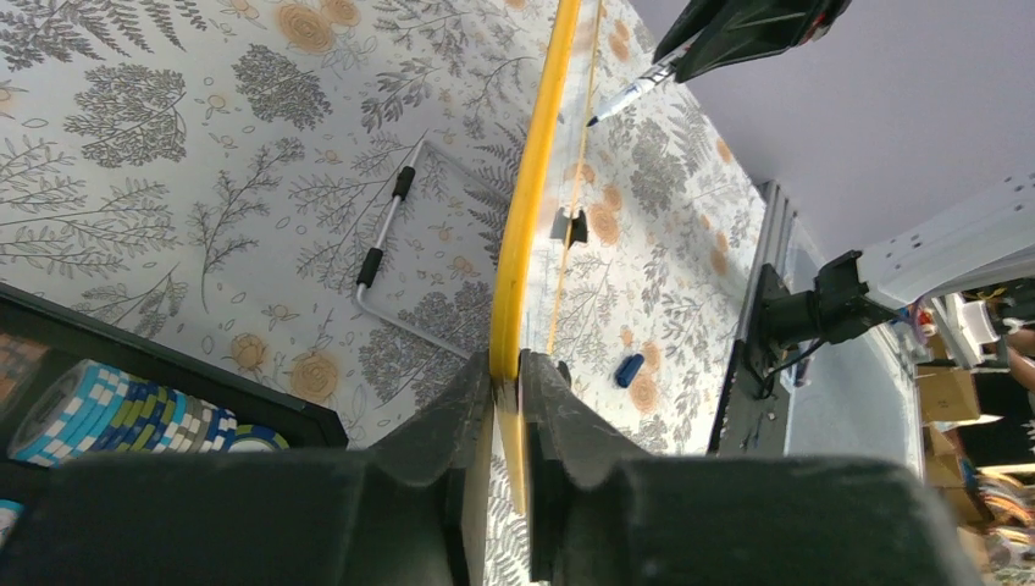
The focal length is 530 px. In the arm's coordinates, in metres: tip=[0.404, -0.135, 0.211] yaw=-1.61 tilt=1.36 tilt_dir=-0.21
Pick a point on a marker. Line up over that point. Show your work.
Marker: pixel (663, 70)
Going straight down, the gripper lands at: (298, 447)
Gap right in the picture ≈ 0.106 m
Gap up in the picture ≈ 0.190 m
Picture right, in the arm's axes = (cos(yaw), sin(yaw)) = (cos(-1.61), sin(-1.61)) = (-0.039, -0.999)
Picture up, in the arm's axes = (-sin(yaw), cos(yaw)) = (0.999, -0.039)
Move = gap right * picture right + gap up * picture up = 0.106 * (-0.039, -0.999) + 0.190 * (0.999, -0.039) = (0.186, -0.113) m
Goal = tip + move = (0.404, -0.135) + (0.186, -0.113) = (0.590, -0.248) m
Length of the move = sqrt(0.186^2 + (-0.113)^2) = 0.218 m
Lined up to begin with (within 0.02 m)? 0.218 >= 0.02, so no
